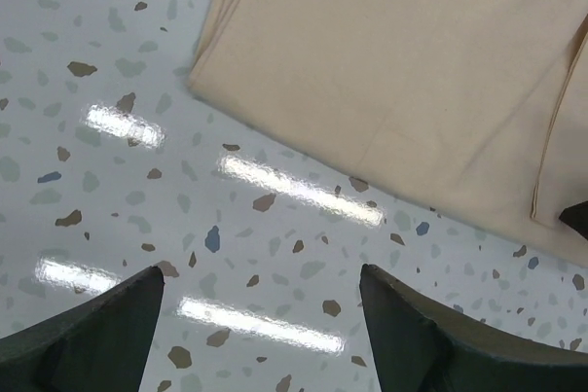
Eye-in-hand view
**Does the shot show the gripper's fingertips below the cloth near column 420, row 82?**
Yes.

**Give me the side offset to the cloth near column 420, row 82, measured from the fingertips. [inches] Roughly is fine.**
5in right.

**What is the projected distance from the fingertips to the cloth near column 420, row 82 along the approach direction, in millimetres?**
223mm.

